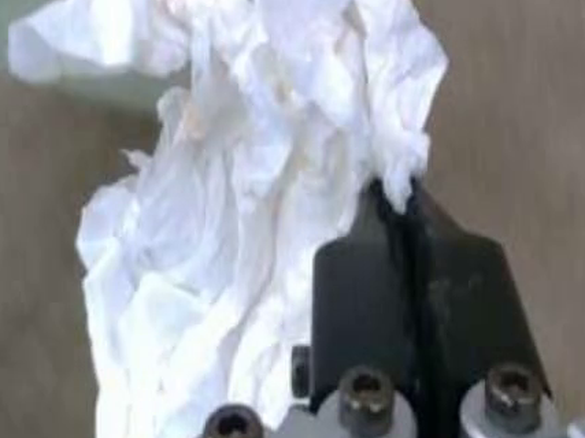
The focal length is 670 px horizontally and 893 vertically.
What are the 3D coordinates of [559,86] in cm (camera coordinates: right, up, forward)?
(17.1, 6.4, 41.7)

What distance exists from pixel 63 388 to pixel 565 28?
1.253 feet

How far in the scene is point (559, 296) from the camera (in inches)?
15.31

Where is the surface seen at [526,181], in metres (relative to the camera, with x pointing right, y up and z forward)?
(0.147, 0.018, 0.409)

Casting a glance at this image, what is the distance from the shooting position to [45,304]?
489 millimetres

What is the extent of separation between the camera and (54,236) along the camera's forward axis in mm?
495

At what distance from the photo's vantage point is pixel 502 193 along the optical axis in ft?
1.352

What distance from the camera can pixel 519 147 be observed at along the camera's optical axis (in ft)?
1.363

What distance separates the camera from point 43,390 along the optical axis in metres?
0.473

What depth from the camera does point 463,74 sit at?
43.6 centimetres

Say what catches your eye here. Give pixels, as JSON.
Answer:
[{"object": "tissue", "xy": [255, 145]}]

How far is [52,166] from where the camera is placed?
1.663 feet

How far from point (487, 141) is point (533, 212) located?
46 mm
